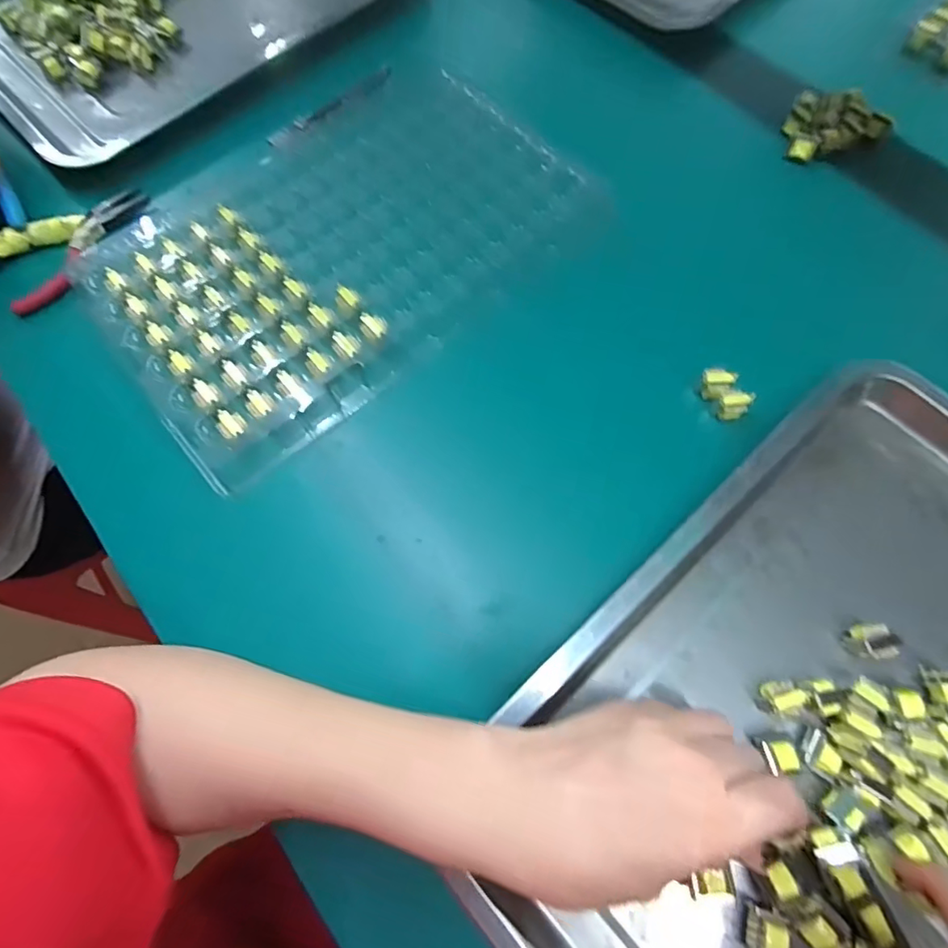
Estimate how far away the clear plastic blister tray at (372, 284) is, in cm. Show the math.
Endpoints: (152, 408), (547, 143)
True span: about 35.4 cm
Apparent span = sqrt((547 - 152)^2 + (408 - 143)^2) = 476 px
Focal length: about 510 px
Depth = focal length * true span / apparent span = 510 * 35.4 / 476 = 37.9 cm
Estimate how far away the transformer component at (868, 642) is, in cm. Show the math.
Endpoints: (841, 642), (902, 642)
True span: about 3.4 cm
Apparent span = 902 - 841 = 61 px
Depth = focal length * true span / apparent span = 510 * 3.4 / 61 = 28.4 cm
